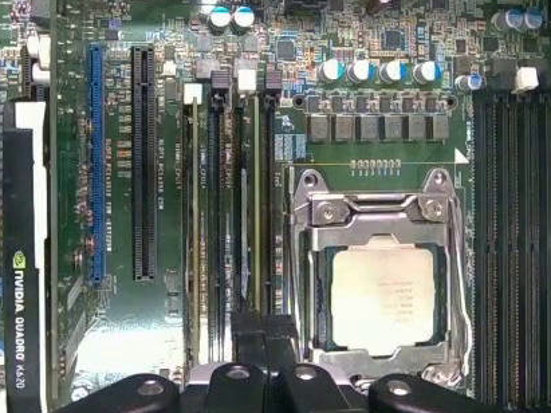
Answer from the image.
Input: From this photo, how wide is the processor?
Output: 4.4cm
Input: Camera-to-ram stick range?
Output: 21.2cm
